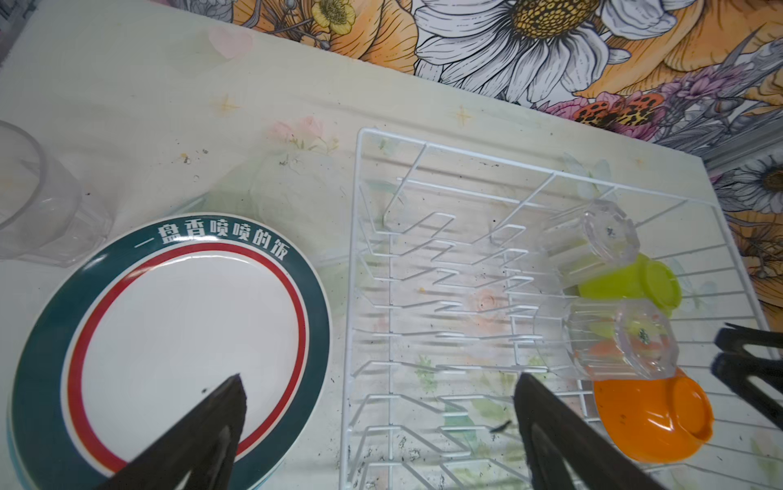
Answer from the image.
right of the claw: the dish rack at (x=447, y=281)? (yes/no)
Yes.
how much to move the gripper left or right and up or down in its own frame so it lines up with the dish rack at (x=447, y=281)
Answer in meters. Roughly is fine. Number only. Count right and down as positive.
0.08, 0.11
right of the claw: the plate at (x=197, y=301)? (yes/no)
No.
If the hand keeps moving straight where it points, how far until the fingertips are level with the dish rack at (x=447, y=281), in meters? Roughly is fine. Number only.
0.21
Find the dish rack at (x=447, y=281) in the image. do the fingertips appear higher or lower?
Lower.
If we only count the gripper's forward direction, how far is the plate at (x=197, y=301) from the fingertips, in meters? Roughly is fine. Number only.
0.13
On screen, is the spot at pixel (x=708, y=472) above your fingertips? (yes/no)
No.
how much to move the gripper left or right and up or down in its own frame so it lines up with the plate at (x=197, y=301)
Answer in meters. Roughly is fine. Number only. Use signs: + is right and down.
-0.16, 0.07
